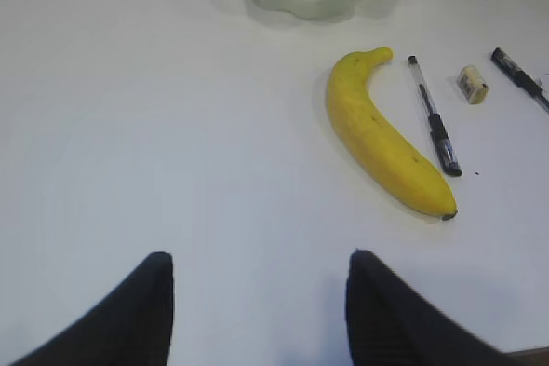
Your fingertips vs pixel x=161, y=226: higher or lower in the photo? lower
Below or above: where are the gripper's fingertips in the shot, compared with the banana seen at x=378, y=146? below
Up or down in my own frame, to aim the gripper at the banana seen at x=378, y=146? down
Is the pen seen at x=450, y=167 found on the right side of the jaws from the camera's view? yes
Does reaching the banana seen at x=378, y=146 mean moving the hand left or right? right
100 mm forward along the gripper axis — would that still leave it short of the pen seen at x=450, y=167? yes
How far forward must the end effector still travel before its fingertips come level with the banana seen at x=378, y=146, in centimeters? about 25.7 cm
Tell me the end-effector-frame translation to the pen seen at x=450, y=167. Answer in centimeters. right 16.9 cm, down 7.3 cm, forward 27.2 cm
